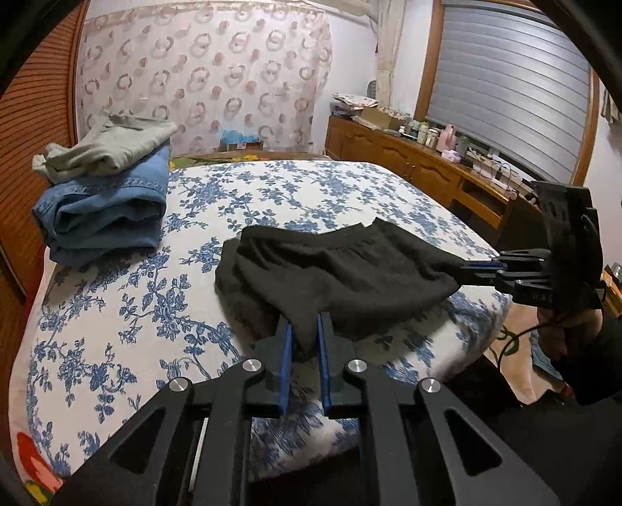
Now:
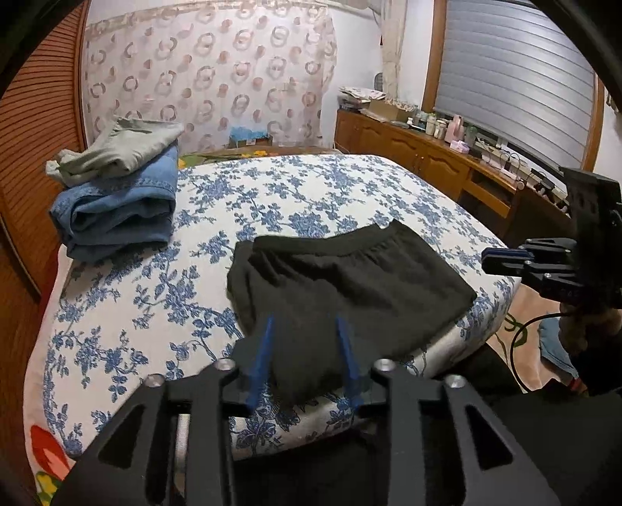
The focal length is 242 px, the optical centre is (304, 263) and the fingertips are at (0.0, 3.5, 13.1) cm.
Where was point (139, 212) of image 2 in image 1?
[127, 214]
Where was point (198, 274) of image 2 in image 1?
[189, 284]
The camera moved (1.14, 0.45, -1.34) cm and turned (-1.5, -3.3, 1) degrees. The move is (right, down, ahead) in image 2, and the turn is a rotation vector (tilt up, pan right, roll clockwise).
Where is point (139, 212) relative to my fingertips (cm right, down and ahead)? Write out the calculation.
Same point in image 1: (127, 214)
Lens distortion: too large to triangulate
Depth by eye: about 20.1 cm
Right of the camera: about -16.9 cm
Down from the camera: about -5.3 cm
Offset = (right, down, depth) - fingertips = (-16.9, -5.3, 20.1) - (0.0, 3.5, 13.1) = (-16.9, -8.8, 7.0) cm
Between the fingers? no
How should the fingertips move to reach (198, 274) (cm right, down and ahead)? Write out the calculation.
Same point in image 1: (189, 284)
Lens distortion: small
With the camera's turn undone = (189, 284) rotated by (1.5, 3.3, -1) degrees = (206, 279)
Disparity in x = 206 - 198 = 8 px, too small to triangulate
Depth by eye: about 21.5 cm
Right of the camera: about -10.2 cm
Down from the camera: about 1.1 cm
Offset = (right, down, depth) - fingertips = (-10.2, 1.1, 21.5) - (0.0, 3.5, 13.1) = (-10.2, -2.4, 8.4) cm
Between the fingers? no
